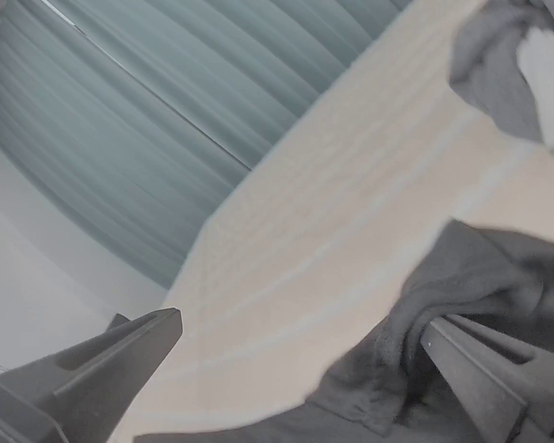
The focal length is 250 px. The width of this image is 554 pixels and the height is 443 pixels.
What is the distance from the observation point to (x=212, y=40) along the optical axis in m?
1.034

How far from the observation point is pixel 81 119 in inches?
53.81

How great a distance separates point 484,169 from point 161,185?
1778mm

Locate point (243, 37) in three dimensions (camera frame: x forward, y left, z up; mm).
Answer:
(1016, 176, 902)

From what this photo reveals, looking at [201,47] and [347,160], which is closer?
[347,160]

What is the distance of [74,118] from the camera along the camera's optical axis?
1.368 metres

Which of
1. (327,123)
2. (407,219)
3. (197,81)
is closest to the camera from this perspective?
(407,219)

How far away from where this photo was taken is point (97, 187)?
5.609 feet

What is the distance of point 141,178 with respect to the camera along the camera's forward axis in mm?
1606

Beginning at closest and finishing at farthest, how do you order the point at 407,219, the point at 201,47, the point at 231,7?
the point at 407,219, the point at 231,7, the point at 201,47

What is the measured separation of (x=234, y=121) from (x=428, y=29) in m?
1.104

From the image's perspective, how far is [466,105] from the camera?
18.1cm

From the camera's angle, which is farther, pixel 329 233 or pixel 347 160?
pixel 347 160

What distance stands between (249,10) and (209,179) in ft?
3.292

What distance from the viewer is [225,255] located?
58.1 centimetres

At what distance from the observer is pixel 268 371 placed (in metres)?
0.216

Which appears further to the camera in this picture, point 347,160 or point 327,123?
point 327,123

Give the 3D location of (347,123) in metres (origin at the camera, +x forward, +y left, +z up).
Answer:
(0.440, -0.137, 0.187)

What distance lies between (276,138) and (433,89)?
1139 mm

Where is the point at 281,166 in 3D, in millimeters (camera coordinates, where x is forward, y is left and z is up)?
(662, -13, 149)

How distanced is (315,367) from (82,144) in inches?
81.69

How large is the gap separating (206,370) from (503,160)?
0.394m

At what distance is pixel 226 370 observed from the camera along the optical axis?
0.271 m
